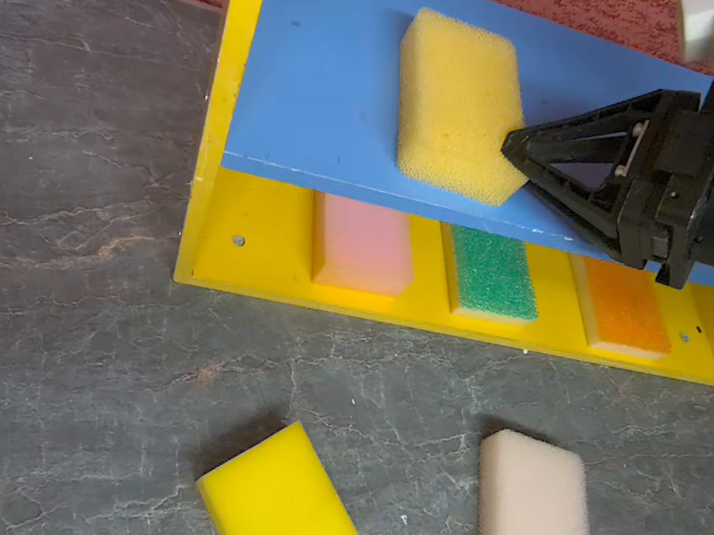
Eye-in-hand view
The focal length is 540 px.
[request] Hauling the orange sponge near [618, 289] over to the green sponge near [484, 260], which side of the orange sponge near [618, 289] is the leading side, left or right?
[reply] left
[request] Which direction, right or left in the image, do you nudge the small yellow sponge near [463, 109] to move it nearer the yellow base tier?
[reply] left
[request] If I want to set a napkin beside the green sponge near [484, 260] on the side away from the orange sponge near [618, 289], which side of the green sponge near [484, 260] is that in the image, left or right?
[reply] left
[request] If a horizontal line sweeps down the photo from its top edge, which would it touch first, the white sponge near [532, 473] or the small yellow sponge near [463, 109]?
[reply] the small yellow sponge
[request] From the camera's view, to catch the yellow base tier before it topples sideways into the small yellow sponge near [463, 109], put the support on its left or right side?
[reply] right
